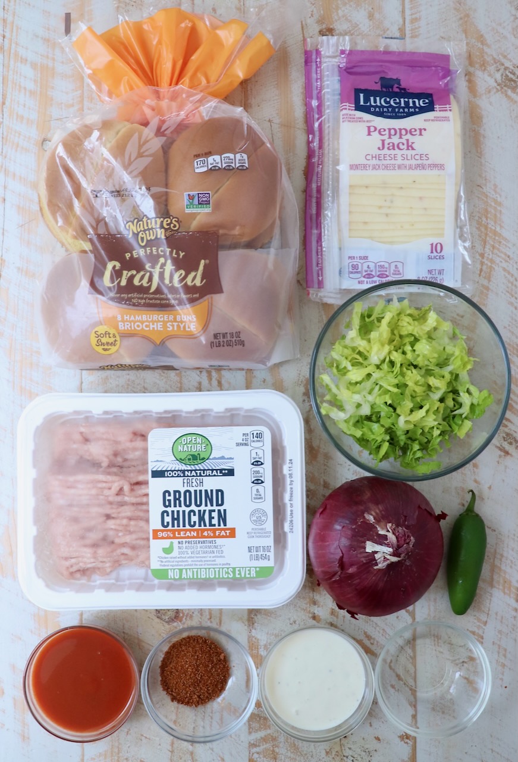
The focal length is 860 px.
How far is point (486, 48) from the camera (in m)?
0.70
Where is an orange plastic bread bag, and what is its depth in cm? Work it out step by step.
Location: (170, 204)
Endpoints: (164, 366), (176, 9)
Apparent span = √((176 − 164)² + (366 − 9)²) = 357 px
Physical span ≈ 26.3 cm
Distance = focal length × physical span / apparent span = 860 × 26.3 / 357 = 63.4 cm
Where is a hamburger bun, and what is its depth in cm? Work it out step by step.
Location: (100, 181)
Endpoints: (46, 222), (157, 139)
Apparent span = √((157 − 46)² + (222 − 139)²) = 139 px
Physical span ≈ 10.1 cm
Distance = focal length × physical span / apparent span = 860 × 10.1 / 139 = 62.5 cm
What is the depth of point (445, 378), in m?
0.60
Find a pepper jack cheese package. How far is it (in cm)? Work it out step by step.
Location: (383, 166)
Endpoints: (381, 50), (385, 279)
Apparent span = √((385 − 381)² + (279 − 50)²) = 229 px
Physical span ≈ 17.9 cm
Distance = focal length × physical span / apparent span = 860 × 17.9 / 229 = 67.2 cm
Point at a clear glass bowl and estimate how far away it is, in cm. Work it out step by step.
Location: (479, 373)
Endpoints: (315, 413), (504, 346)
Apparent span = √((504 − 315)² + (413 − 346)²) = 201 px
Physical span ≈ 15.0 cm
Distance = focal length × physical span / apparent span = 860 × 15.0 / 201 = 64.2 cm
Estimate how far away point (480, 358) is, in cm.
64.8
